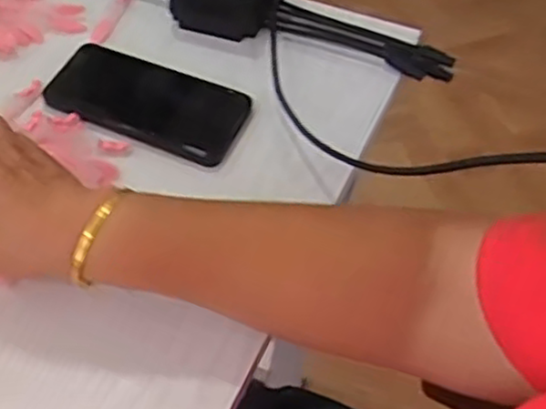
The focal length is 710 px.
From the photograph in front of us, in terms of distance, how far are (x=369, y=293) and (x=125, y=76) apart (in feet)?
0.936

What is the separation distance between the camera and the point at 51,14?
616 millimetres

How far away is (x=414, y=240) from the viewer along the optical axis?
1.311 feet

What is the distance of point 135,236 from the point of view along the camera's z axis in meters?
0.407

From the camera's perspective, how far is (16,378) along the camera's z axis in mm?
417

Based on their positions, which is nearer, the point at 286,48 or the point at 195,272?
the point at 195,272

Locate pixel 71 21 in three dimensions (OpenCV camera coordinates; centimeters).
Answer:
(-18.2, -16.8, 61.6)

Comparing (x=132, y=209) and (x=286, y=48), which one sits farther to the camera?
(x=286, y=48)

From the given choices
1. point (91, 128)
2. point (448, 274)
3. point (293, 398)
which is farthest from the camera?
point (293, 398)

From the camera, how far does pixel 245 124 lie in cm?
55.2

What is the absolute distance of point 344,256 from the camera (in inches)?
15.88

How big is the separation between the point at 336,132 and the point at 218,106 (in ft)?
0.310

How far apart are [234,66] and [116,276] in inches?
10.01

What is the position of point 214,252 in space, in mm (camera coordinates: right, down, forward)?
(-34, 27, 409)

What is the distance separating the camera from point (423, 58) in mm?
626

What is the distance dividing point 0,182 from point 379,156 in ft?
4.130

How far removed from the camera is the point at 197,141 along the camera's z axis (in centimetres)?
53.0

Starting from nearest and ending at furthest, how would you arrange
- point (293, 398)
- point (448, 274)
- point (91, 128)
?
point (448, 274) < point (91, 128) < point (293, 398)

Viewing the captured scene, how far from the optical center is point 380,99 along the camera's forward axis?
59.3cm

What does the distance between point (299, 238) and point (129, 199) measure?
0.101 m

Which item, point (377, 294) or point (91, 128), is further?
point (91, 128)

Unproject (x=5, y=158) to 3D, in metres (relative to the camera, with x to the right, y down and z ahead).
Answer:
(-0.163, -0.028, 0.410)

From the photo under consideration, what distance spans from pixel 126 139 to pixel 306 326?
0.212 metres
